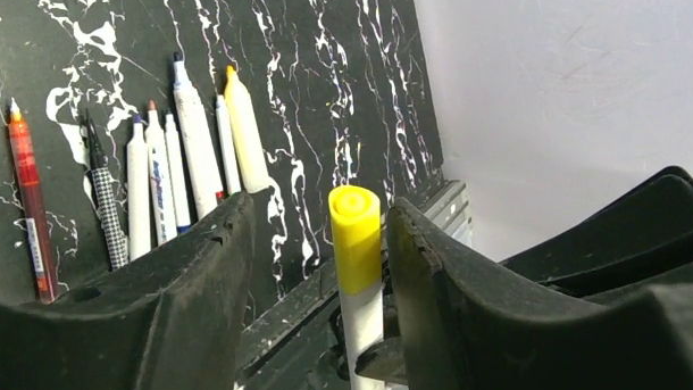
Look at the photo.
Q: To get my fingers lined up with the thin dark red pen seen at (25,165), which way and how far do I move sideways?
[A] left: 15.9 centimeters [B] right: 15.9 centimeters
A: [A]
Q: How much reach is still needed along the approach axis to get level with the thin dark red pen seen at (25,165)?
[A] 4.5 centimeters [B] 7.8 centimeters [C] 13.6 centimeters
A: [B]
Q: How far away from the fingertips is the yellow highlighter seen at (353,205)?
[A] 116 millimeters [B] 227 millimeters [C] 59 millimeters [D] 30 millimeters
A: [D]
